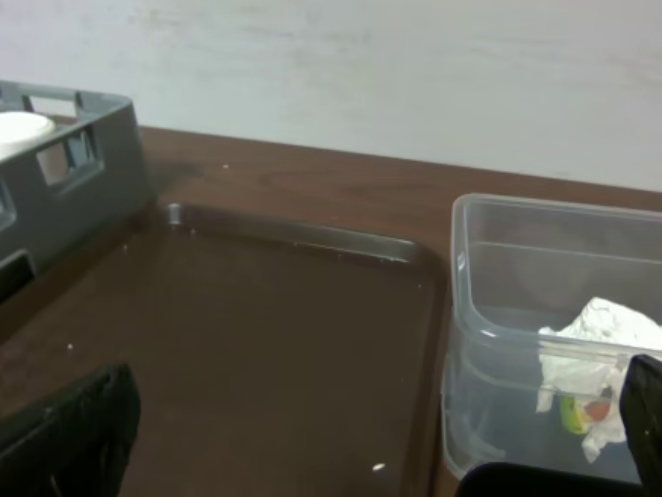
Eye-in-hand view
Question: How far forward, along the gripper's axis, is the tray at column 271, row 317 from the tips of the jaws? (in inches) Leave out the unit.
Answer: 8.7

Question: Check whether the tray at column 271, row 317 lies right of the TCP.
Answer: no

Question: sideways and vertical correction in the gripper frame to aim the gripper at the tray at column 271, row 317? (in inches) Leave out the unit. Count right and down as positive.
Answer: [-2.8, 5.5]

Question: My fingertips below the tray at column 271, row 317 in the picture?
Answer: yes

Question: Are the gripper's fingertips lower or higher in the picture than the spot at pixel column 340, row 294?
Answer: lower

